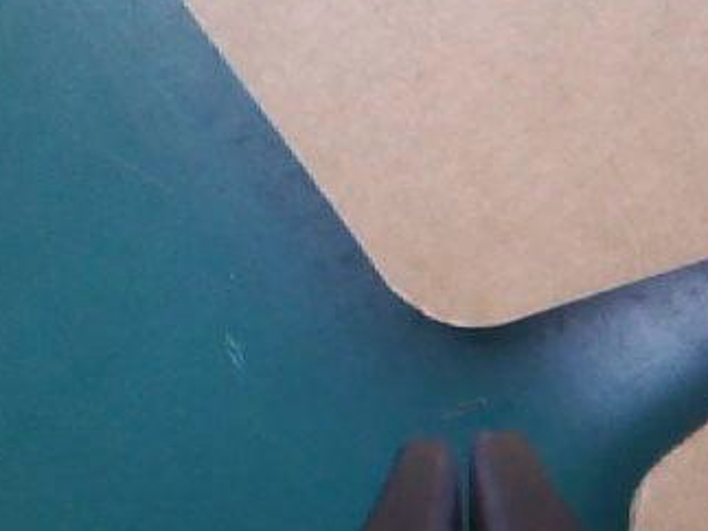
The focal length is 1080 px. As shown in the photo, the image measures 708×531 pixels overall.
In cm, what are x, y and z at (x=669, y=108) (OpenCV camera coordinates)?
(6.3, -3.1, 21.2)

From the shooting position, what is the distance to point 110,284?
9.37 inches

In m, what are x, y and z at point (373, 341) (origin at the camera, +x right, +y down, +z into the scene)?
(0.004, 0.016, 0.229)

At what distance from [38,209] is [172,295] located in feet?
0.11

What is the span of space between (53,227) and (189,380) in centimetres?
4.4

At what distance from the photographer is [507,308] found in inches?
8.51

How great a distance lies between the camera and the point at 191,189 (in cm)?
23.6

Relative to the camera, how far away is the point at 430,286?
0.717 feet

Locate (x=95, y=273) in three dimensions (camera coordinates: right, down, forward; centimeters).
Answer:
(-5.5, 0.2, 23.8)

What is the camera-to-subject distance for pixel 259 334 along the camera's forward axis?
0.763 feet

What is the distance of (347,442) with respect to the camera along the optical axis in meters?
0.23

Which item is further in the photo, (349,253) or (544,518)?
(349,253)

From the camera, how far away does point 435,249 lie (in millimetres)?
218

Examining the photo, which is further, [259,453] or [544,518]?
[259,453]

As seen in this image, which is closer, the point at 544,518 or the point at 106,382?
the point at 544,518

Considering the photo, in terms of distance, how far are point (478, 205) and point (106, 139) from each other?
0.08 metres

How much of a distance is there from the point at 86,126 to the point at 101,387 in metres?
0.06

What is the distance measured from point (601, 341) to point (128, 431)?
0.10 meters

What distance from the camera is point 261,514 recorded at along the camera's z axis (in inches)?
9.11

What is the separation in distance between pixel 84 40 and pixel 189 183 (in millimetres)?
39

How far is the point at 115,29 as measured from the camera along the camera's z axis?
239mm
